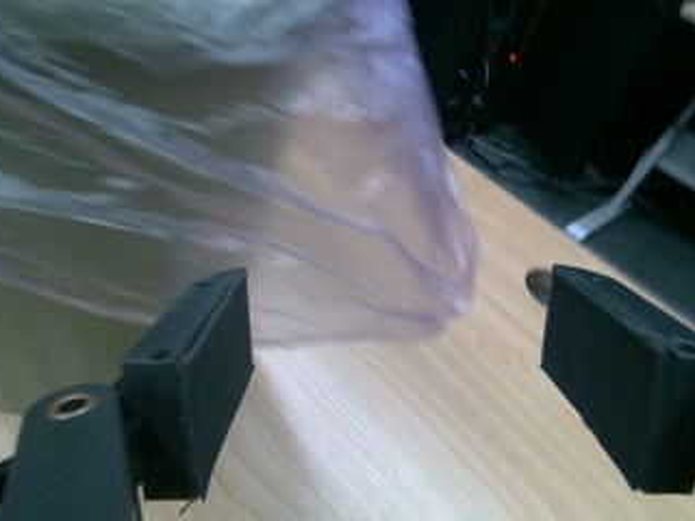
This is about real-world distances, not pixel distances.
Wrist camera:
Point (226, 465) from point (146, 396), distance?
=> 18.1 cm
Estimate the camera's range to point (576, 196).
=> 183.7 cm
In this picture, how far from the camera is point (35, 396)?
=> 20.4 cm
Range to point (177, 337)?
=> 7.2 cm
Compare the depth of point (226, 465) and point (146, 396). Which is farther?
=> point (226, 465)
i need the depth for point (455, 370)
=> 29.8 cm
